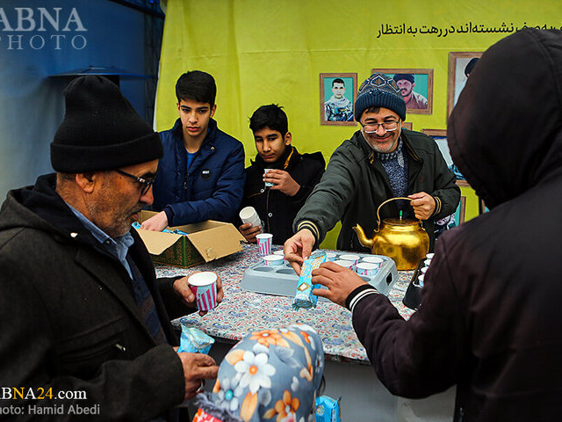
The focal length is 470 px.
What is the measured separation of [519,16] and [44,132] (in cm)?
447

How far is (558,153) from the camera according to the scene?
959mm

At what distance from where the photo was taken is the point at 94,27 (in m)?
4.67

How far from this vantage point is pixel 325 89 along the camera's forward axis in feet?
14.6

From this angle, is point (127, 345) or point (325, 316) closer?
point (127, 345)

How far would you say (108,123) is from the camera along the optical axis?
140 centimetres

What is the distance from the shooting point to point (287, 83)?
14.9 feet

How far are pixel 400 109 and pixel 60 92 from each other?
340 cm

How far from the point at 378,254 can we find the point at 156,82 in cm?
366

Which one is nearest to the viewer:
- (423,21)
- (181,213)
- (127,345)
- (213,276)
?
(127,345)

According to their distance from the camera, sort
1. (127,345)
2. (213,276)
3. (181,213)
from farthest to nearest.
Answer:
1. (181,213)
2. (213,276)
3. (127,345)

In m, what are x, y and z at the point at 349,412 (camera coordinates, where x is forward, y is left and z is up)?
(2.03, -0.30, -0.87)

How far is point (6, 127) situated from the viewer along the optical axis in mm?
4573

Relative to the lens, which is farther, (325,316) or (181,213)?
(181,213)

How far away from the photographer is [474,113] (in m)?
1.03

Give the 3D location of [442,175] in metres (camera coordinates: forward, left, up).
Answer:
(3.18, -1.09, 0.24)

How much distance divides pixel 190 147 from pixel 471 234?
284 cm

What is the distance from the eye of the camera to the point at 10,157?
15.2 ft

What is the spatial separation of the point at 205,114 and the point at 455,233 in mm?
2718

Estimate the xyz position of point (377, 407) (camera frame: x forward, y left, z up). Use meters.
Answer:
(1.99, -0.41, -0.83)

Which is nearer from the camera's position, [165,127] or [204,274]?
[204,274]

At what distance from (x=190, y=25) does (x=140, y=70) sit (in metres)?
0.80

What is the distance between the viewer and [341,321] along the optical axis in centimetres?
215
